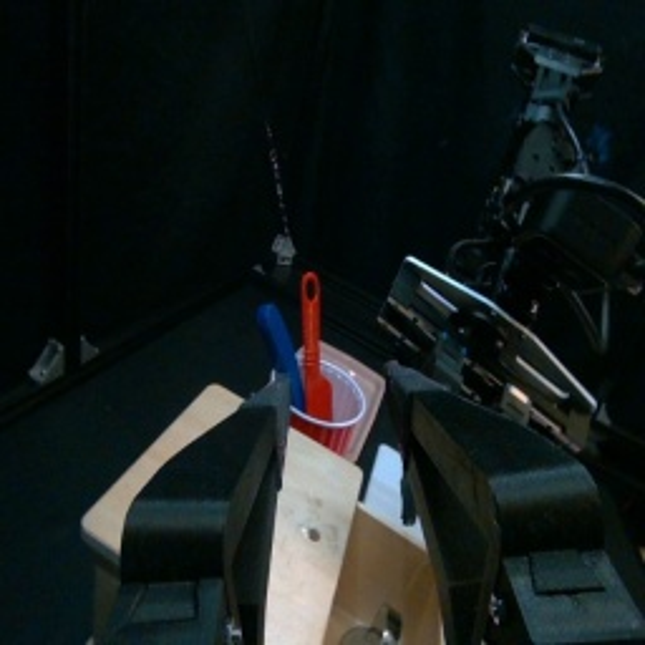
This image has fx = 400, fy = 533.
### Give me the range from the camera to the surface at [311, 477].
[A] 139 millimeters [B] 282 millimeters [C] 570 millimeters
B

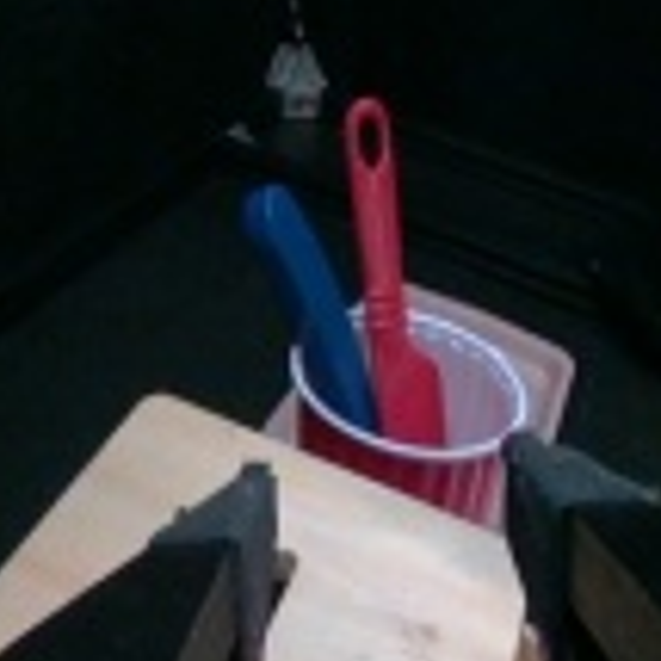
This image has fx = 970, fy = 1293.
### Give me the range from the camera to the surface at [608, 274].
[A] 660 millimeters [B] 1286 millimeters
A

